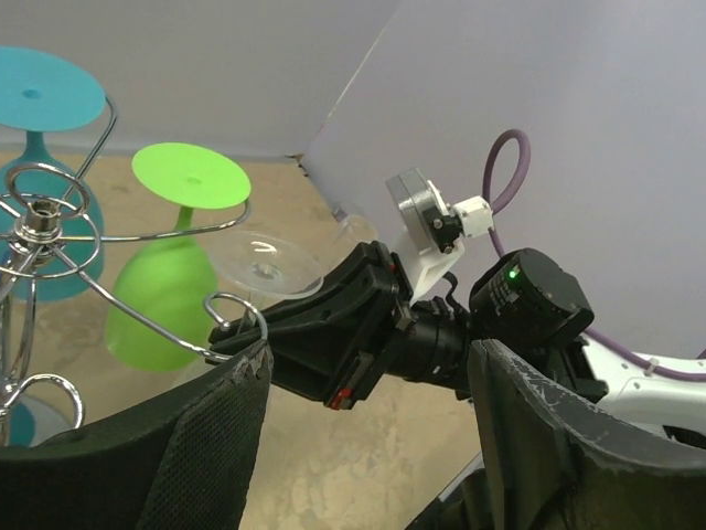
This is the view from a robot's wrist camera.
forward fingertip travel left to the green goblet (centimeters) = 14.5
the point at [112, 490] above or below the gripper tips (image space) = below
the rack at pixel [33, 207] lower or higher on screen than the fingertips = higher
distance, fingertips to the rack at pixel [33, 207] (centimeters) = 20.3
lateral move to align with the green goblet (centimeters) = left 16.7
